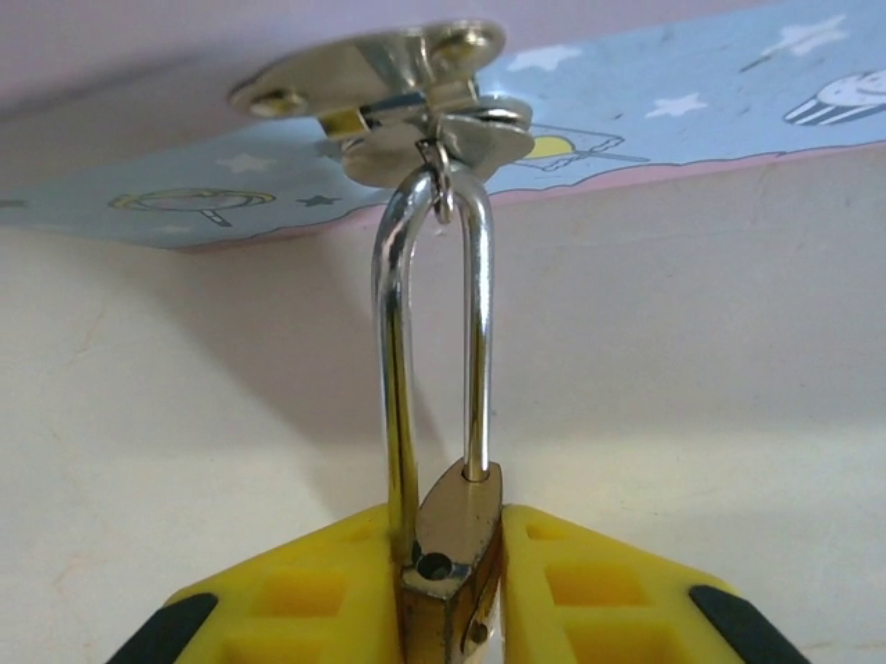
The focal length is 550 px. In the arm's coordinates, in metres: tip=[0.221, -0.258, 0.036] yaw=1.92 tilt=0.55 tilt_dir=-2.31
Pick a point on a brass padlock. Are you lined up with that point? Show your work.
Brass padlock: at (454, 547)
Going straight down, the gripper lands at: (453, 530)
Gap right in the picture ~ 0.004 m
Gap up in the picture ~ 0.003 m
Picture right, in the arm's axes = (cos(yaw), sin(yaw)) = (cos(1.92), sin(1.92)) = (-0.342, 0.940)
Picture up, in the arm's axes = (-sin(yaw), cos(yaw)) = (-0.940, -0.342)
Move = gap right * picture right + gap up * picture up = 0.004 * (-0.342, 0.940) + 0.003 * (-0.940, -0.342) = (-0.004, 0.003) m
Goal = tip + move = (0.221, -0.258) + (-0.004, 0.003) = (0.217, -0.255) m
Distance to move = sqrt((-0.004)**2 + 0.003**2) = 0.005 m
Lined up (within 0.02 m)? 0.005 < 0.02, so yes
